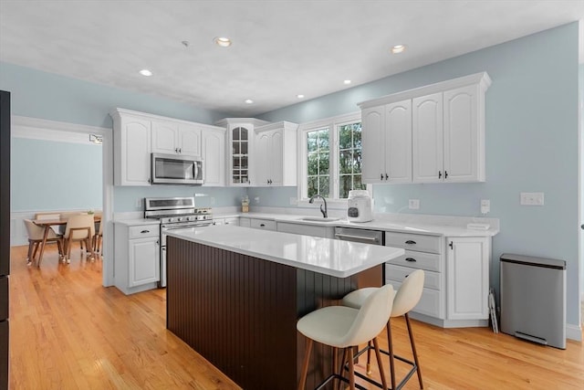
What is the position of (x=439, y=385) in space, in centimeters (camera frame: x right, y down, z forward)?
(96, 124, 201)

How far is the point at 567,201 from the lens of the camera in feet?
8.69

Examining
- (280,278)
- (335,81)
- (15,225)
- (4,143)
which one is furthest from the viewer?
(15,225)

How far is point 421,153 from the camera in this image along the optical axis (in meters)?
3.21

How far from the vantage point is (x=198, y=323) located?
243 cm

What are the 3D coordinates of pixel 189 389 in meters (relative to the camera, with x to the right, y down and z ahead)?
(-0.66, 1.24, 1.97)

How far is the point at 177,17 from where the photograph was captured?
8.19 feet

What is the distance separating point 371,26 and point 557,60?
166cm

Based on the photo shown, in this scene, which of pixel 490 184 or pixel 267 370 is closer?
pixel 267 370

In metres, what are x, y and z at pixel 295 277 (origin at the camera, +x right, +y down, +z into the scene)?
(0.02, 0.45, 1.68)

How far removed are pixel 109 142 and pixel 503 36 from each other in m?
4.60

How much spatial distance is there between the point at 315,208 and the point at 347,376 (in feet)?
9.39

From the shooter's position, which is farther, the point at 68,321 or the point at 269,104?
the point at 269,104

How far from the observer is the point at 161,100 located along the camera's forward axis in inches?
181

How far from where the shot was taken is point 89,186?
26.7 ft

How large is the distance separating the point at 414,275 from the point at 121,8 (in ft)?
9.20

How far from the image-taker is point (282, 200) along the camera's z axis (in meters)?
5.11

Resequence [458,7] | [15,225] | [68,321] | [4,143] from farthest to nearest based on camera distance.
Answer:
[15,225], [68,321], [458,7], [4,143]

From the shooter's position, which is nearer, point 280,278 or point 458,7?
point 280,278

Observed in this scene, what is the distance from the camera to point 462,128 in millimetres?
2959

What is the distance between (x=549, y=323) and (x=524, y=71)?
7.25ft

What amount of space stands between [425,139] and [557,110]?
1.07 meters

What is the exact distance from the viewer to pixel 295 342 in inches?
66.4
